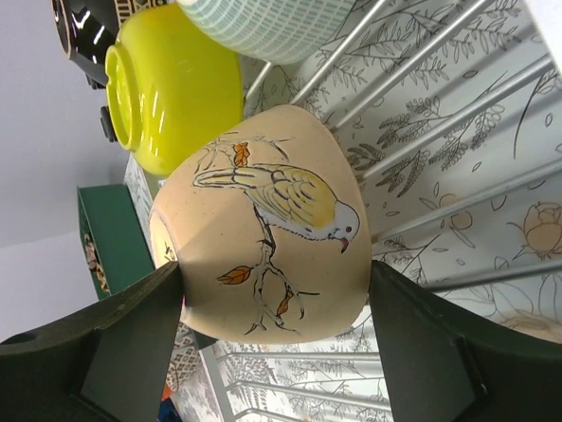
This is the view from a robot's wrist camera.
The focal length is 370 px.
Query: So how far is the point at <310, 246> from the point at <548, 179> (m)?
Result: From the point at <310, 246> to the point at <548, 179> it is 0.087 m.
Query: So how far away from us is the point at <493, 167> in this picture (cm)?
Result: From the viewpoint of this photo, the point at <493, 167> is 14.4 cm away.
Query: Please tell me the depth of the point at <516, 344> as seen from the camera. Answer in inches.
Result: From where the picture was taken, the point at <516, 344> is about 2.6 in away.
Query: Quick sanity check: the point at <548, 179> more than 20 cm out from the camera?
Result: No.
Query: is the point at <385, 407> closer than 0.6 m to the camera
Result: Yes.
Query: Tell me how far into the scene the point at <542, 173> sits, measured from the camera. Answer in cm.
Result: The estimated depth of the point at <542, 173> from the camera is 12.8 cm.
